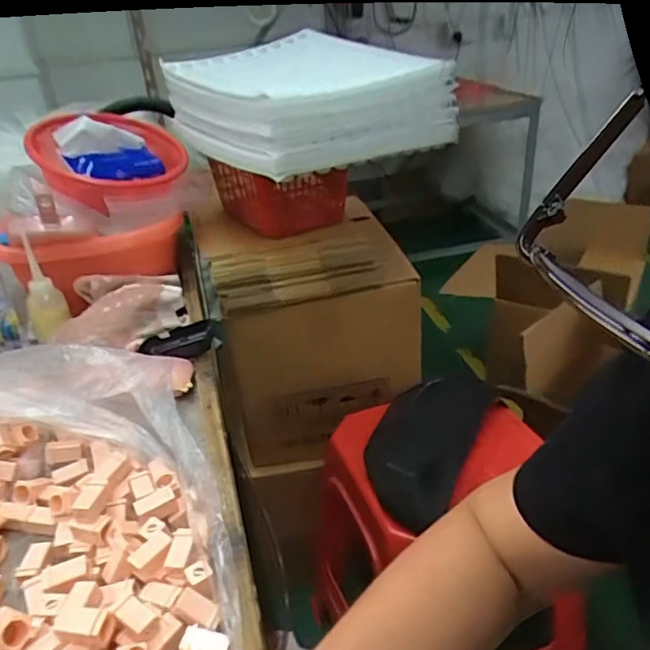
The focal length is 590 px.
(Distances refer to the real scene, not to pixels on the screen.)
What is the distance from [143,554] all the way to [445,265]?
1721 millimetres

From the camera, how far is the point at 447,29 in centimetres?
225.1

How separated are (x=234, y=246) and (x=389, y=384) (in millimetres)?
357

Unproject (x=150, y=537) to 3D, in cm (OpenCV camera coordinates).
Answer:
(-14.8, 18.1, 49.7)

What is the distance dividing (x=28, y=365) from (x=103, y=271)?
0.983 feet

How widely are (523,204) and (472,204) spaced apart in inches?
15.44

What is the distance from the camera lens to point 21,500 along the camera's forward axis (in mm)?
563

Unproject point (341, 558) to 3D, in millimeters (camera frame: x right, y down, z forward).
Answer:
(32, 456, 1144)

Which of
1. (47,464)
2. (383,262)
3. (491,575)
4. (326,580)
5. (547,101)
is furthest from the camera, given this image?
(547,101)

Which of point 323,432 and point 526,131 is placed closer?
point 323,432

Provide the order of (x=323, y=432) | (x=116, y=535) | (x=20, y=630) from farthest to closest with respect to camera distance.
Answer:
(x=323, y=432)
(x=116, y=535)
(x=20, y=630)

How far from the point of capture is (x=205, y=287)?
2.999ft

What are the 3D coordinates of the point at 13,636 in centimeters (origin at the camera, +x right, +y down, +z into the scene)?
(-22.1, 22.2, 41.7)

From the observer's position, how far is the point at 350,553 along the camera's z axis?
1.15 metres

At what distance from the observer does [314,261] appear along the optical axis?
894mm

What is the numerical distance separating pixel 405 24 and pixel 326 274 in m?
1.54

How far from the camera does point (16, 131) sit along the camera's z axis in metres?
1.39

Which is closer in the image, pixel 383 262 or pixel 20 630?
pixel 20 630

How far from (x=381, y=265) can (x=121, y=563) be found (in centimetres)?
57.7

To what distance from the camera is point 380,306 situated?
94.3 cm

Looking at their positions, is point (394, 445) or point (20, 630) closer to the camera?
point (20, 630)

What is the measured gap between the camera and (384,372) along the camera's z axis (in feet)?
3.30

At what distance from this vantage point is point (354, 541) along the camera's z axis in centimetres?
114.3
